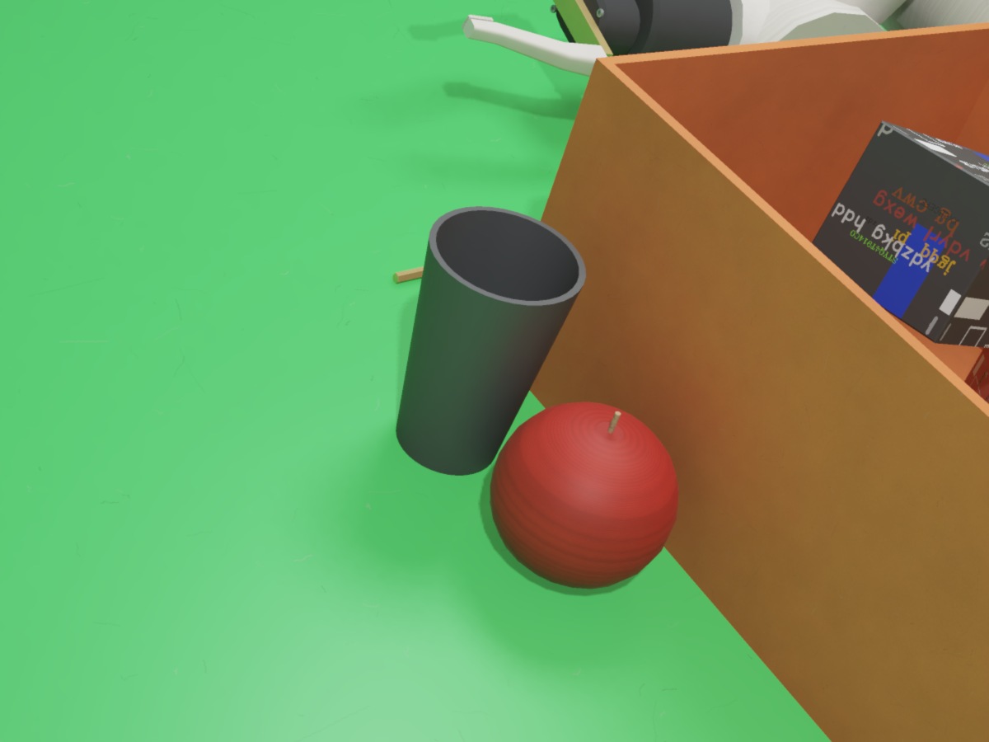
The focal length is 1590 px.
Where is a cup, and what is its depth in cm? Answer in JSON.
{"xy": [481, 332], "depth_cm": 66.2}
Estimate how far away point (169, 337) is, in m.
0.744
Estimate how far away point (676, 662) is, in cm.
67.1
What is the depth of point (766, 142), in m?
0.805
